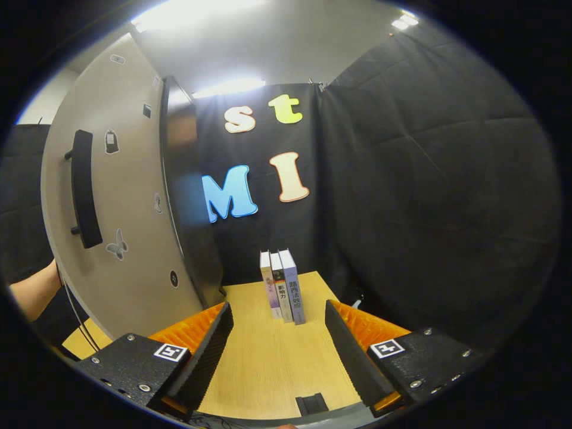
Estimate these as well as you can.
[INFO] depth excess of the spot at pixel (311, 189) over the table seen at (269, 364): 68.5 cm
[INFO] distance between the table seen at (269, 364) and the cabinet door seen at (126, 226): 47.3 cm
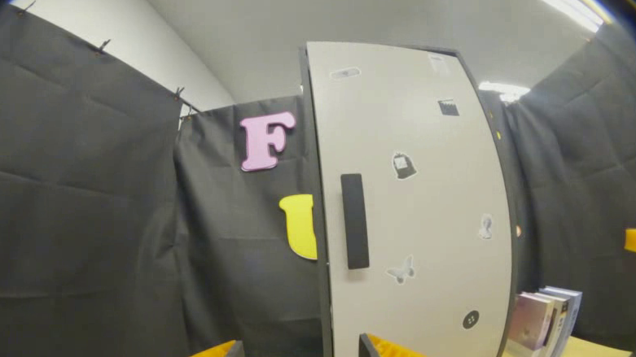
[INFO] distance between the black handle seen at (354, 220) and the shut white sticker-dotted cabinet door seen at (418, 217): 12.4 cm
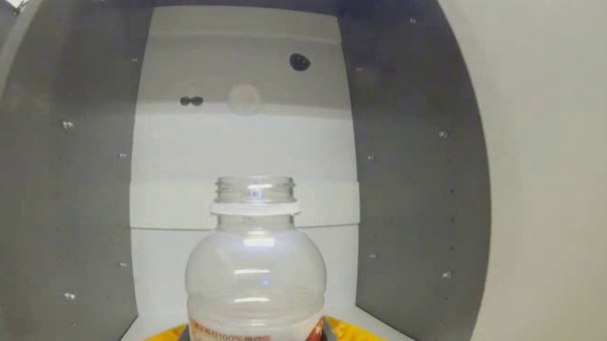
[INFO] distance between the bottle seen at (254, 321) and the spot at pixel (325, 14): 63.7 cm
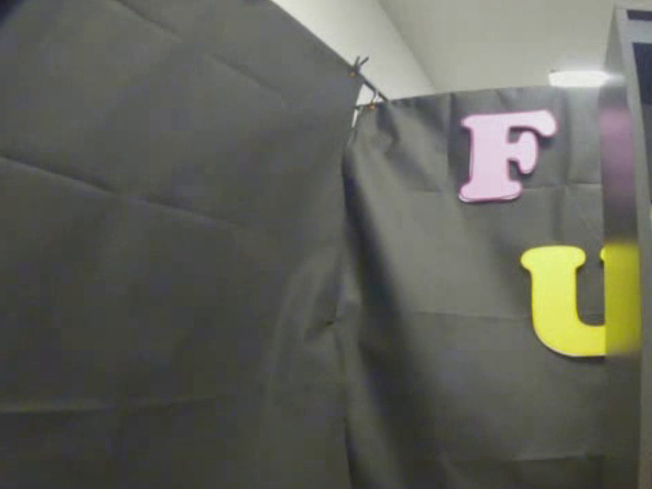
[INFO] distance between the spot at pixel (408, 455) and the spot at pixel (570, 418): 44.0 cm
